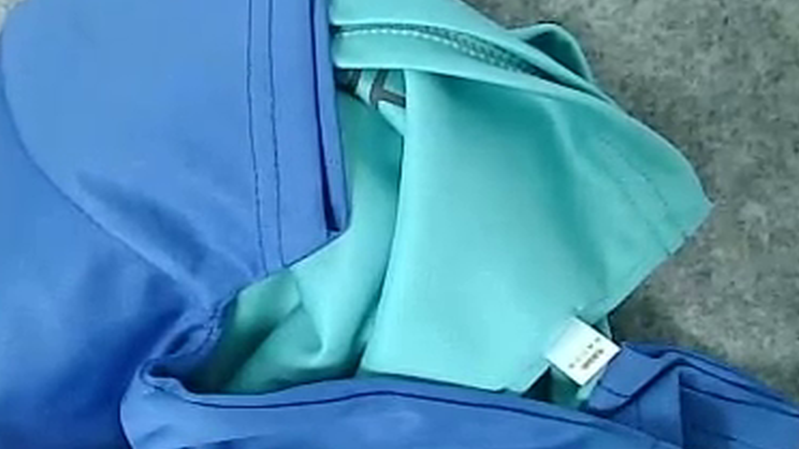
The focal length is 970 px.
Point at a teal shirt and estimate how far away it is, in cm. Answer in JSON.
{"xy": [516, 205], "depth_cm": 24.4}
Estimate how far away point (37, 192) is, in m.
0.250
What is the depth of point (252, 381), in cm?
26.2
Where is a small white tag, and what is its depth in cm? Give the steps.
Position in the image: (583, 351)
Edge pixels: (566, 374), (598, 330)
Size in the image = sqrt((598 - 566)^2 + (374 - 330)^2) = 54 px
True size ≈ 1.4 cm
Distance from the camera = focal length * true size / size in the image = 970 * 1.4 / 54 = 25.1 cm
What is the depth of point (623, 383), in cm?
25.1
